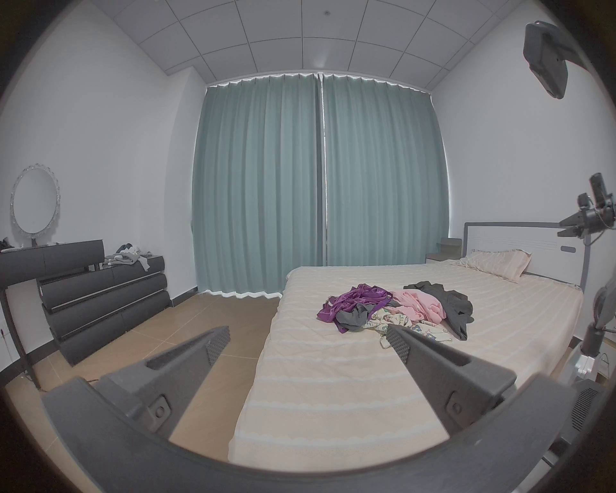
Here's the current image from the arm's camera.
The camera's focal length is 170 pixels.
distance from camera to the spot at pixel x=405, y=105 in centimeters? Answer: 165
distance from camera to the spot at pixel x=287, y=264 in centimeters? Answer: 186
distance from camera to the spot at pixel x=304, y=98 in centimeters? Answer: 164
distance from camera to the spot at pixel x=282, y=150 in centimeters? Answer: 172
